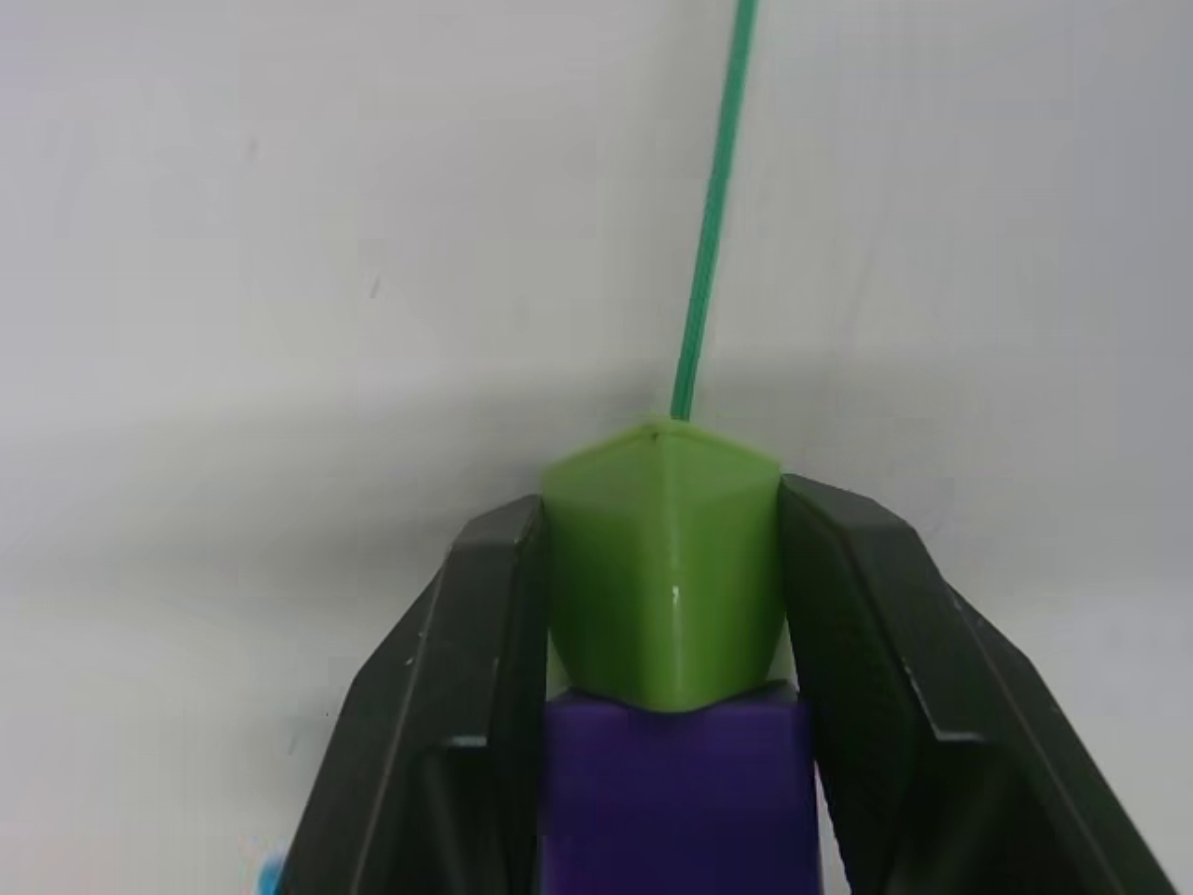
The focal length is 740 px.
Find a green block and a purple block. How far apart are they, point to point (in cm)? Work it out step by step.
Green block: pixel (664, 511), depth ~ 7.8 cm
Purple block: pixel (694, 802), depth ~ 7.4 cm
Offset across the image ~ 2.9 cm
Depth offset = 7.8 - 7.4 = 0.4 cm
Distance = sqrt(offset across the image**2 + depth offset**2) = sqrt(2.9**2 + 0.4**2) = 2.9 cm
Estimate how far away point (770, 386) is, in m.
0.103
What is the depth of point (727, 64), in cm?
10.5
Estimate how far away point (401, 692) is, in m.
0.061
